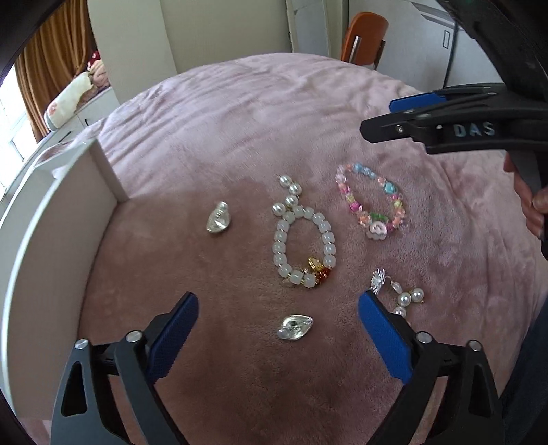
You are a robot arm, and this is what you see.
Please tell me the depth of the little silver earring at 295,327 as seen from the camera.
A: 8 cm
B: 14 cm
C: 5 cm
B
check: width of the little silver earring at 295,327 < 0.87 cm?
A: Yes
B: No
B
